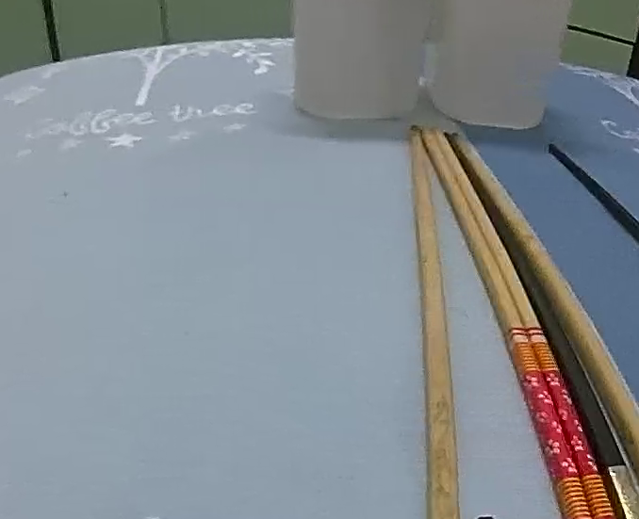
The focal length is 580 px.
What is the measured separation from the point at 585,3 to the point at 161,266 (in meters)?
1.871

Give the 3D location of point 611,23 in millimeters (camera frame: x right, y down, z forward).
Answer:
(927, -818, 1608)

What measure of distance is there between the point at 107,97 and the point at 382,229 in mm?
212

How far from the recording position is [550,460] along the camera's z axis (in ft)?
0.438

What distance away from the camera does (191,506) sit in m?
0.124

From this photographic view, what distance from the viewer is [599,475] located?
12.8 cm

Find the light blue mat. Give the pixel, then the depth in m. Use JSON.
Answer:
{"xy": [91, 323], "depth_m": 0.173}

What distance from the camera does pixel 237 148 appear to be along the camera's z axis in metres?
0.271

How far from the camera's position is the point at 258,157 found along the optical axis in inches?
10.42

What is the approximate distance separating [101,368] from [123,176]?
0.118 metres

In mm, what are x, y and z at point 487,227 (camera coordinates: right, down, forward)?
(64, -14, 215)

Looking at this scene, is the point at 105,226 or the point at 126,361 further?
the point at 105,226

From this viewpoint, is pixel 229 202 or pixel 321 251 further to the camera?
pixel 229 202

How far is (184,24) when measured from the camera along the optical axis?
1.889m

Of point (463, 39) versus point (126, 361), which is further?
point (463, 39)

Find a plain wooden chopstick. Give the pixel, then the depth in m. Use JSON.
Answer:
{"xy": [435, 380], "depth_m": 0.153}

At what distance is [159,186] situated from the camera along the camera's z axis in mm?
243

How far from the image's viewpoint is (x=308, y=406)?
0.149 metres

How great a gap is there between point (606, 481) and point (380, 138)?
20.0 cm
